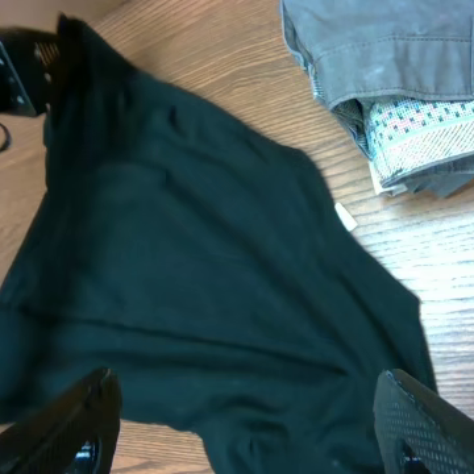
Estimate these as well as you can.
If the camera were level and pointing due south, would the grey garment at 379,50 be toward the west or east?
west

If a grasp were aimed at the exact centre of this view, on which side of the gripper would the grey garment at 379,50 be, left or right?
right

